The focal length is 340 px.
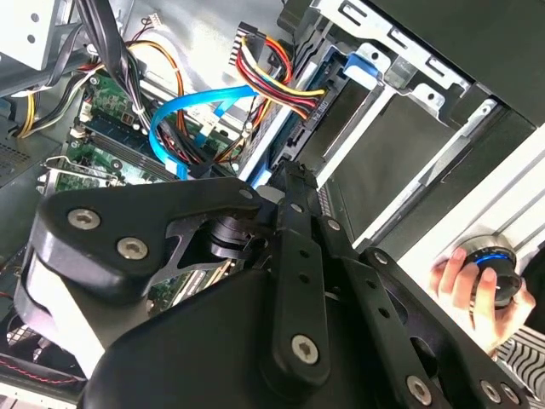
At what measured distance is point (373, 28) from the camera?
0.466 ft

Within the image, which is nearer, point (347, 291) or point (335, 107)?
point (347, 291)

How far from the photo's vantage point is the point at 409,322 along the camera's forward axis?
0.102 m

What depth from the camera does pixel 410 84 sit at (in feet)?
0.552

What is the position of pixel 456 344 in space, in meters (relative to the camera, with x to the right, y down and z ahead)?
(0.050, 0.038, 0.089)

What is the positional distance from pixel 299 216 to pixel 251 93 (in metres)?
0.127

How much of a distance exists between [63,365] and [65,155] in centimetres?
20.6

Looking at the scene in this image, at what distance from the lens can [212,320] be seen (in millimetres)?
67

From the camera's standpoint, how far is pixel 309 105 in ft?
0.562

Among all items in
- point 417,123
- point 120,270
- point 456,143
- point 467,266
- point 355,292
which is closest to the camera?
point 120,270

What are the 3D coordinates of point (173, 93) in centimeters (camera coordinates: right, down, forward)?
(-9.2, -10.4, 31.9)

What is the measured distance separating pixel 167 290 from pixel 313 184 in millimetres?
342

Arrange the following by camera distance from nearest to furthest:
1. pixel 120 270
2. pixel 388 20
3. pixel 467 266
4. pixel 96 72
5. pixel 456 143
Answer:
pixel 120 270
pixel 388 20
pixel 456 143
pixel 96 72
pixel 467 266

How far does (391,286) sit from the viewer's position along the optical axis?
11.0cm

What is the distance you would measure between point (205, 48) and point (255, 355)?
29.7cm

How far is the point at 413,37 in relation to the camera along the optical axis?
0.144 metres

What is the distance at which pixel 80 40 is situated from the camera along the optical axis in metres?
0.255

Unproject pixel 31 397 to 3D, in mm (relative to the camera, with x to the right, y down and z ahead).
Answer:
(-213, 174, 299)

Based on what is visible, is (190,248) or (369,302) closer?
(369,302)

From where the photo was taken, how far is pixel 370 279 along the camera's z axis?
96 millimetres

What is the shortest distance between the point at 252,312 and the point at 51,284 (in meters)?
0.041

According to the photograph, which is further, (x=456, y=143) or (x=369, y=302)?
(x=456, y=143)

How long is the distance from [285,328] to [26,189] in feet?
1.131
